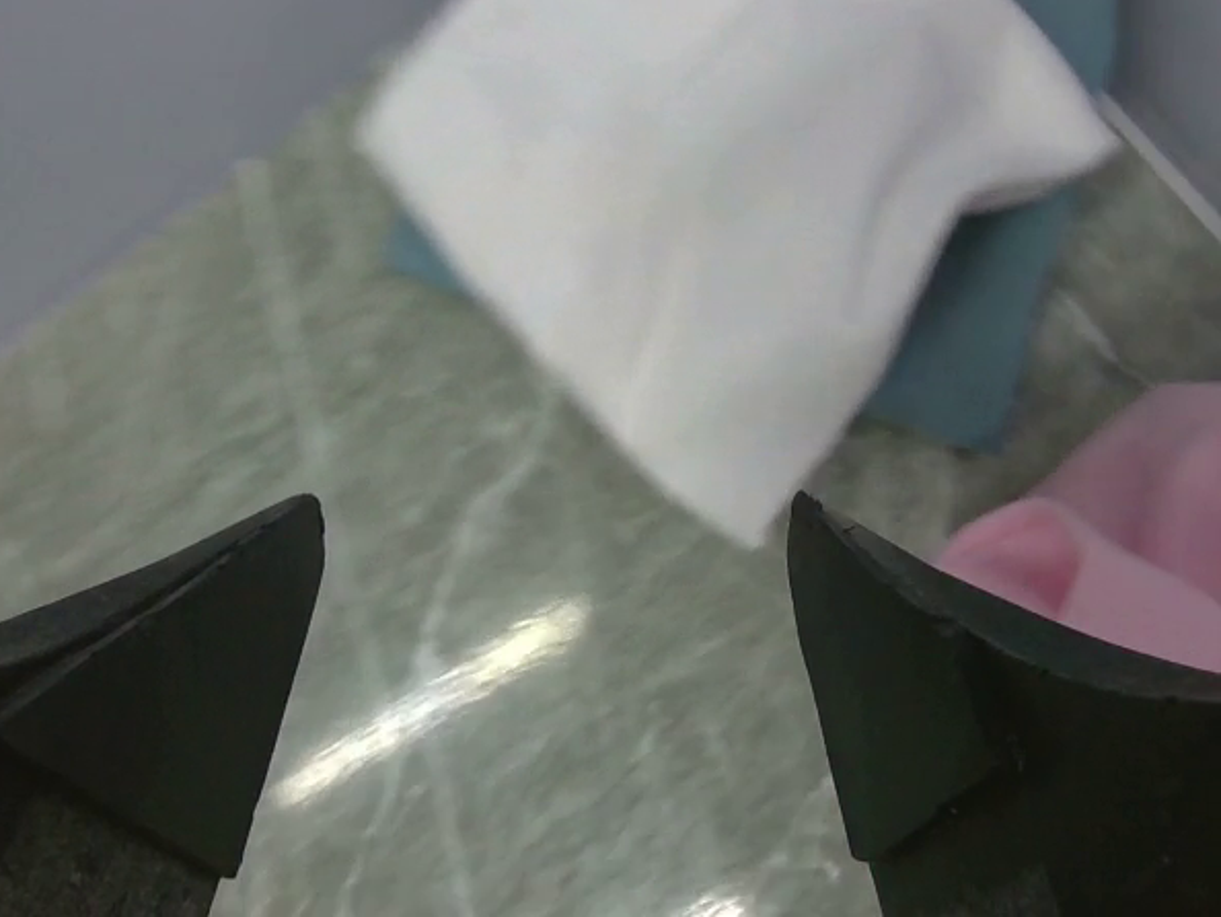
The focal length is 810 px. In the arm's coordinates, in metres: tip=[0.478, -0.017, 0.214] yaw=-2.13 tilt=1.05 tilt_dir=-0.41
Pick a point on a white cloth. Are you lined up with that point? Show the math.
White cloth: at (697, 151)
Spot straight below the gripper: (695, 535)
Offset right in the picture ≈ 0.014 m
Offset up in the picture ≈ 0.134 m
Picture right, in the arm's axes = (cos(yaw), sin(yaw)) = (cos(-2.13), sin(-2.13)) = (-0.531, -0.848)
Picture up, in the arm's axes = (-sin(yaw), cos(yaw)) = (0.848, -0.531)
Move = offset right · picture right + offset up · picture up = 0.014 · (-0.531, -0.848) + 0.134 · (0.848, -0.531) = (0.106, -0.083) m
Goal = tip + move = (0.478, -0.017) + (0.106, -0.083) = (0.584, -0.100) m
Distance to move = √(0.106² + (-0.083)²) = 0.135 m
Lined up (within 0.02 m)? 0.135 ≥ 0.02, so no
